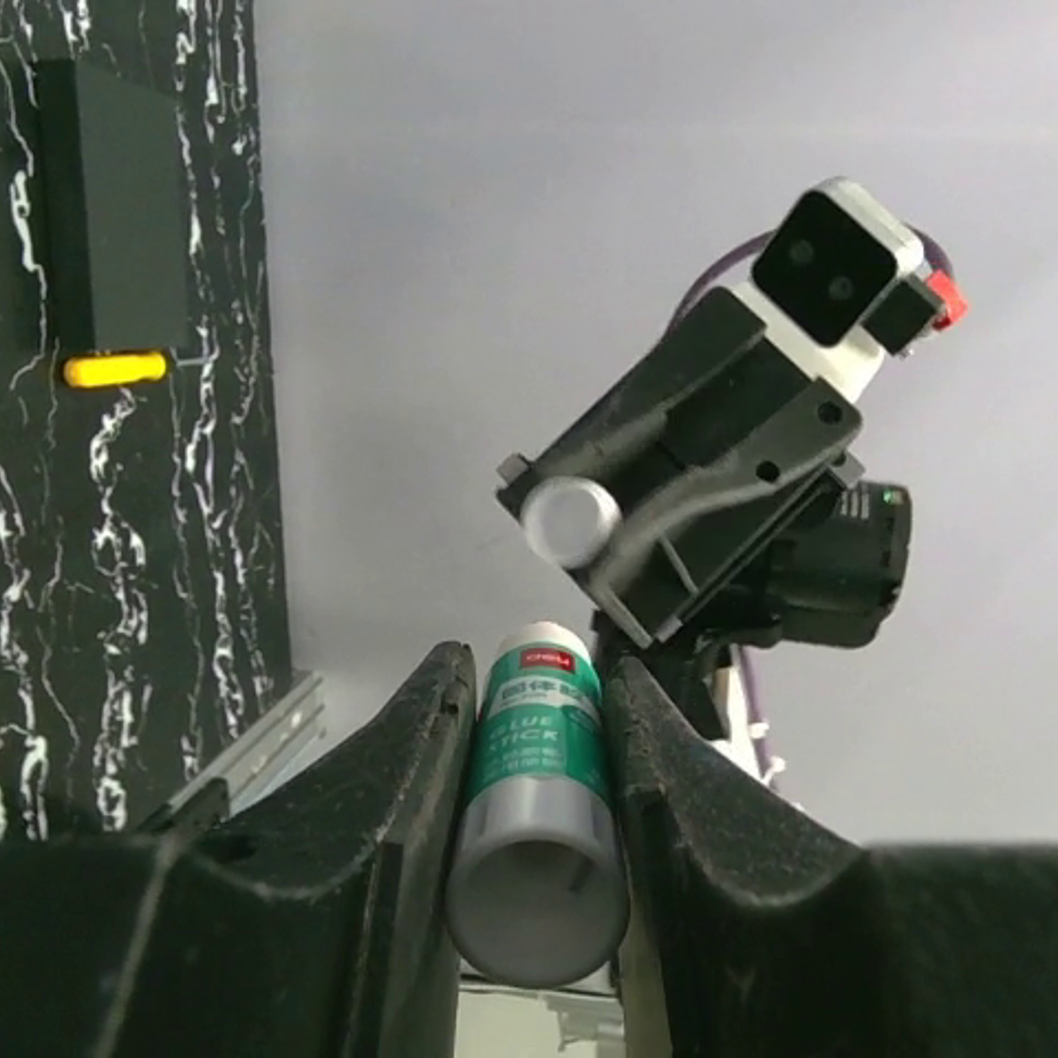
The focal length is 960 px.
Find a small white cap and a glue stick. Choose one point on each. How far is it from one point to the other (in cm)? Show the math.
Small white cap: pixel (567, 516), depth ≈ 23.7 cm
Glue stick: pixel (534, 880), depth ≈ 10.1 cm
Difference in the image plane ≈ 4.2 cm
Depth difference = 23.7 - 10.1 = 13.6 cm
Distance = √(difference in the image plane² + depth difference²) = √(4.2² + 13.6²) = 14.2 cm
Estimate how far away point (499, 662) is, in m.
0.144
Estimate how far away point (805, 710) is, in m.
0.839
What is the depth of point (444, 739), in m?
0.102
